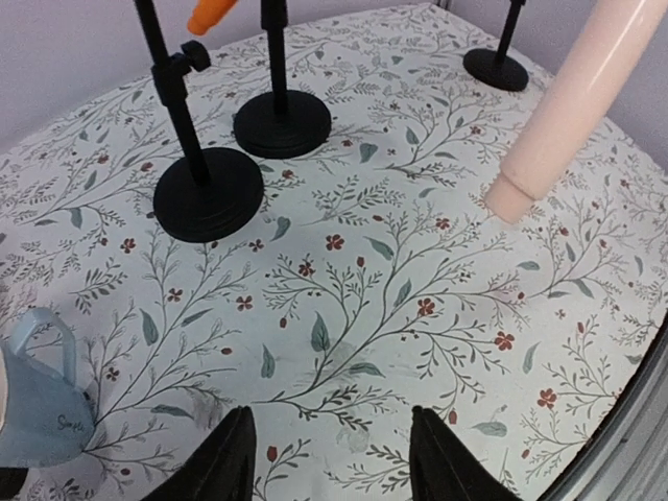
**Question:** What does the arm have to do, in the gripper's frame, to bring its fingertips to the mug at 47,427 in mm?
**Answer:** left 176 mm, down 80 mm, forward 25 mm

**Question:** Give me the fingertip distance to the clip stand at 210,193. Measure in mm.
**Answer:** 266 mm

